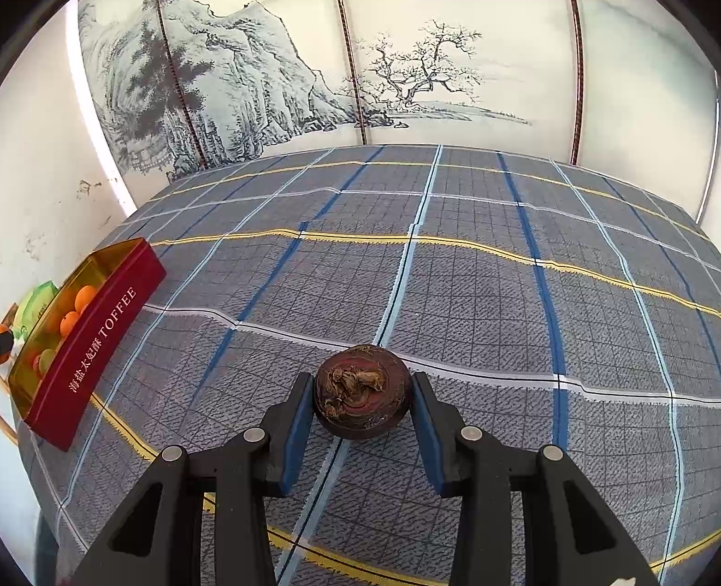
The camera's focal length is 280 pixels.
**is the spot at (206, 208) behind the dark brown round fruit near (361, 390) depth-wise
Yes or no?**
Yes.

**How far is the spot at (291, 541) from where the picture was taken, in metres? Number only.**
0.087

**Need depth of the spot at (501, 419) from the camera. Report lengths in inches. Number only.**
4.6

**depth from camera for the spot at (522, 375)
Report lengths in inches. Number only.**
5.1

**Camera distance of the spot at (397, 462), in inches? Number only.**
4.4

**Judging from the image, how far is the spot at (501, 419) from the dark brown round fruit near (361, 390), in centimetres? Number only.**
7.3

